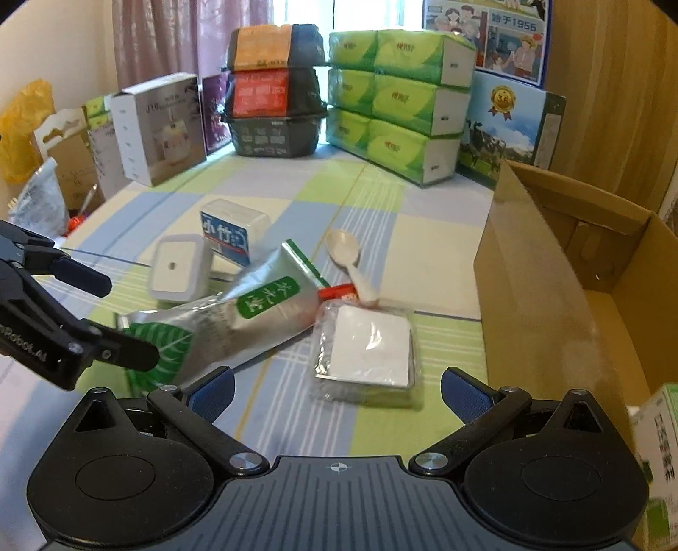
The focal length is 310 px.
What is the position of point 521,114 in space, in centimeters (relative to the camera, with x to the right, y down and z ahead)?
(28.5, -27.6, 37.4)

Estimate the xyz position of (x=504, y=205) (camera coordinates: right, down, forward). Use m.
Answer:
(0.142, -0.075, 0.238)

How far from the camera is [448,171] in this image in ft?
1.603

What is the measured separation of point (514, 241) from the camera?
0.207 metres

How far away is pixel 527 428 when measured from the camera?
0.076 meters

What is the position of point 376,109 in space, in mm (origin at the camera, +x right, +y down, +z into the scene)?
(65, -308, 466)

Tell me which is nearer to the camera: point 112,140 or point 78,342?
point 78,342

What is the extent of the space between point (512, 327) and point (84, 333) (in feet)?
0.816

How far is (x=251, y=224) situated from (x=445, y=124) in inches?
13.25

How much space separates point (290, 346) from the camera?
0.256 metres

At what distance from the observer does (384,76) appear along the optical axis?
0.418 metres

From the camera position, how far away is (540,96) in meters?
0.333

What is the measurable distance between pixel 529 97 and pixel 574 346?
0.440 meters

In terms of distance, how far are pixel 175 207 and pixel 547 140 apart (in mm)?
611

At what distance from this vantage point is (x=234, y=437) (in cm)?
19.4

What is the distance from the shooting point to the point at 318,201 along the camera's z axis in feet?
1.417

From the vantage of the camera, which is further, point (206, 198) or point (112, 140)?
point (112, 140)

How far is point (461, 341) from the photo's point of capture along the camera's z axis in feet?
0.853

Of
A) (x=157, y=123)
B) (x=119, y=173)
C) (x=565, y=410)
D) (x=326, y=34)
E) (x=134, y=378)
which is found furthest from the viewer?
(x=119, y=173)

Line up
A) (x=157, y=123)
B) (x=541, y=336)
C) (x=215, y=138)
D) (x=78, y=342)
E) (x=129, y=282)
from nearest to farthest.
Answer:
(x=78, y=342) < (x=541, y=336) < (x=129, y=282) < (x=157, y=123) < (x=215, y=138)

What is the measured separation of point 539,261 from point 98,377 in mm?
348

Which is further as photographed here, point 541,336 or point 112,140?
point 112,140

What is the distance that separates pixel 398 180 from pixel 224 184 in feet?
0.940
